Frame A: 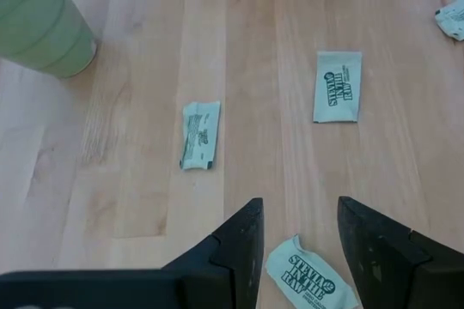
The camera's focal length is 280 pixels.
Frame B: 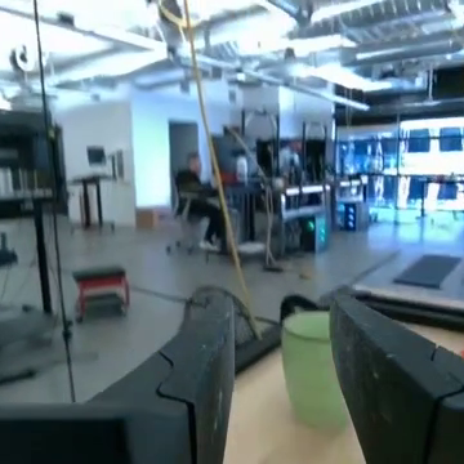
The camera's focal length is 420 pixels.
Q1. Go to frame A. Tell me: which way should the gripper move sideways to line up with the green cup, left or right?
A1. Left.

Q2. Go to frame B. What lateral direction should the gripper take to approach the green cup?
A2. Right.

